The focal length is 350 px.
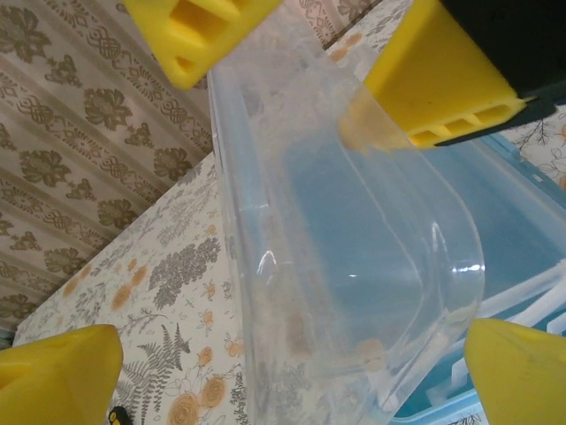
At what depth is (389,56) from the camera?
0.409ft

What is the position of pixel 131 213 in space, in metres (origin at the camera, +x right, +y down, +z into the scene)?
(-0.291, 0.001, 0.645)

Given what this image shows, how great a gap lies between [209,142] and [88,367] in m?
0.574

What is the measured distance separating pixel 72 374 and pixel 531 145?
35.2cm

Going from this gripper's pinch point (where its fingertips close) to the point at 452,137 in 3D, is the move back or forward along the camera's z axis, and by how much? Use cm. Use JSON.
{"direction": "forward", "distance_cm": 3.4}

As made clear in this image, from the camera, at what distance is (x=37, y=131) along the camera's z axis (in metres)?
0.514

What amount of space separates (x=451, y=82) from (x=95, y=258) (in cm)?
67.0

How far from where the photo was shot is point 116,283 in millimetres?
543

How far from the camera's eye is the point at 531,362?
0.069 metres

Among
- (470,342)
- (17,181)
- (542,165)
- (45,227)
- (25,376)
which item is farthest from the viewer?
(45,227)

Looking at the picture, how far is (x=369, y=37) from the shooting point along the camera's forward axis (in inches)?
20.89

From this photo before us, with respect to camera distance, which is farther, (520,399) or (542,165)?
(542,165)

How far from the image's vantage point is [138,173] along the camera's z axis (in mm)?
609

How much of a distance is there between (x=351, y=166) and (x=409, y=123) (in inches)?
1.11

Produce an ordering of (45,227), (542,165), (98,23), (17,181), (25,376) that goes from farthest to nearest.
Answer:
(45,227) > (17,181) > (98,23) > (542,165) > (25,376)

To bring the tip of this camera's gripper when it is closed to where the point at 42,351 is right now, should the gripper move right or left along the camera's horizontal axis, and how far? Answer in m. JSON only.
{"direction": "left", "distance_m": 0.056}

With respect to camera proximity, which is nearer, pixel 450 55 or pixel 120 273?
pixel 450 55

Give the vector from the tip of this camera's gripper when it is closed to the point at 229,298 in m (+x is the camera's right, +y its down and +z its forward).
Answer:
(-0.066, 0.063, 0.297)

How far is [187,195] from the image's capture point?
1.873 feet

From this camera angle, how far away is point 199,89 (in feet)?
1.858

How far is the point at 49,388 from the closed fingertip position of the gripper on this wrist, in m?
0.055

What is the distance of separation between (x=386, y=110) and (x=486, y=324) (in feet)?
0.262

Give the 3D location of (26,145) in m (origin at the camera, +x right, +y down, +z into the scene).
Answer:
(-0.396, -0.103, 0.519)

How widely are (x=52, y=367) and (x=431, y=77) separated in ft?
0.428

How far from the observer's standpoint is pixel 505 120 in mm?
114

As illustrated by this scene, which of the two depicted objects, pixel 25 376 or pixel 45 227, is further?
pixel 45 227

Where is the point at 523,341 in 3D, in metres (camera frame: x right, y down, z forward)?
(0.053, 0.029, 0.076)
